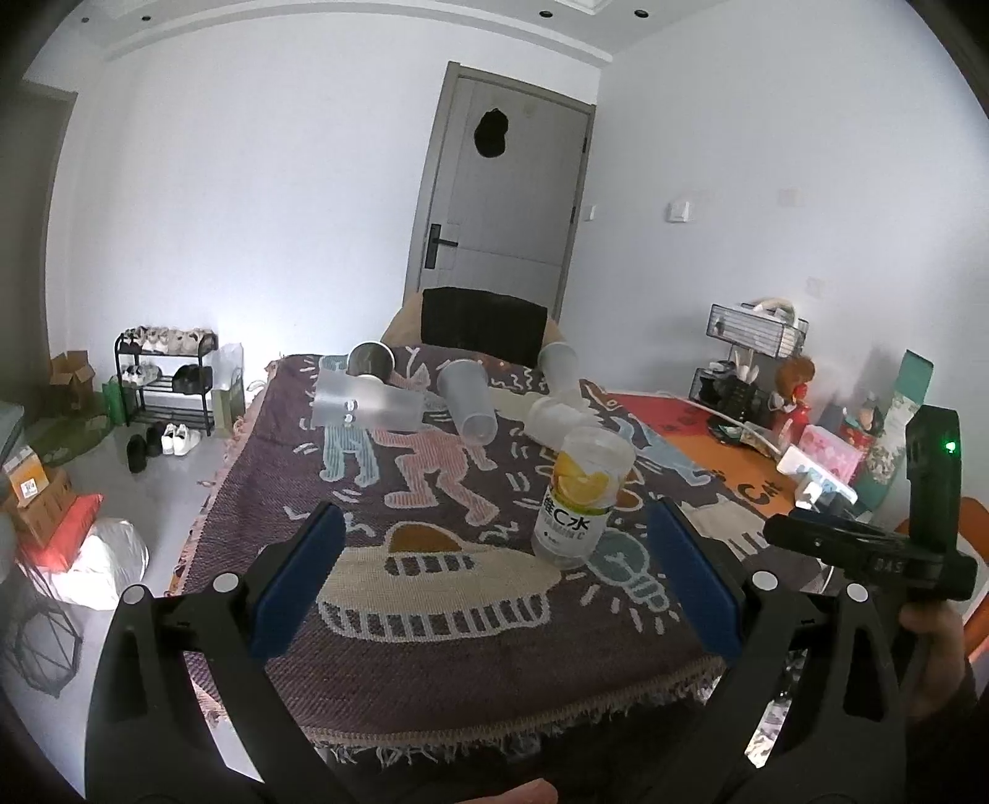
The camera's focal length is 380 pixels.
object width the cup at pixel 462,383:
6.5 cm
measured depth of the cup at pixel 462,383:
58.9 cm
